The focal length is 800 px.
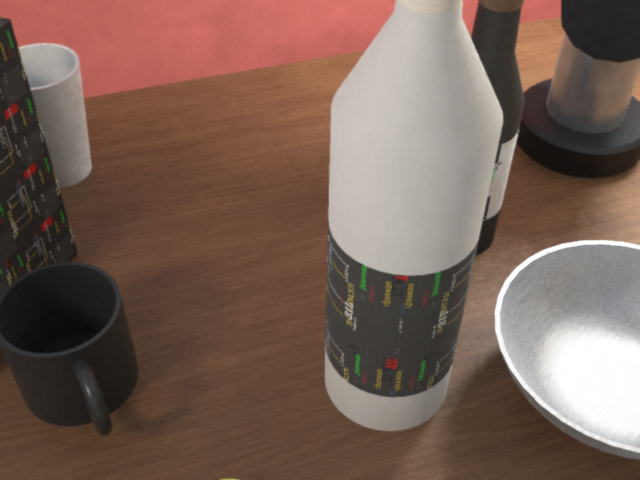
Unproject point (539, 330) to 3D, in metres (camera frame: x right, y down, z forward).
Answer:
(0.162, 0.067, 0.590)

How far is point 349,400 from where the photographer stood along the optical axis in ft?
1.759

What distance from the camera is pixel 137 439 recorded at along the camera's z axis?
1.763ft

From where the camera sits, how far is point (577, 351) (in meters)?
0.589

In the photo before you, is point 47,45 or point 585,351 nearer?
point 585,351

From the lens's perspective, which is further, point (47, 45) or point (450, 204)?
point (47, 45)

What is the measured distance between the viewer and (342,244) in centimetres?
44.6

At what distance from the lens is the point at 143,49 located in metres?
1.064

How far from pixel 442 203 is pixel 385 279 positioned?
0.062 m

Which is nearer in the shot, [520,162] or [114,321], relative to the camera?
[114,321]

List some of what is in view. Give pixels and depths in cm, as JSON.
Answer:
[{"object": "cup", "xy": [59, 108], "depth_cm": 65.8}]

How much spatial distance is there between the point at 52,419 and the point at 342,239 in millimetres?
247

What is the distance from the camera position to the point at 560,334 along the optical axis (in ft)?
1.959

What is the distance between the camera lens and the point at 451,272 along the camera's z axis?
444 millimetres

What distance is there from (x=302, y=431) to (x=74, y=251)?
0.250 meters

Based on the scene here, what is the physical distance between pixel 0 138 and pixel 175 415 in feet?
0.722

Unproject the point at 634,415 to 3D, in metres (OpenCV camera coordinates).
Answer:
(0.216, 0.120, 0.550)

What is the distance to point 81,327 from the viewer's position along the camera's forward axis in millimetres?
592
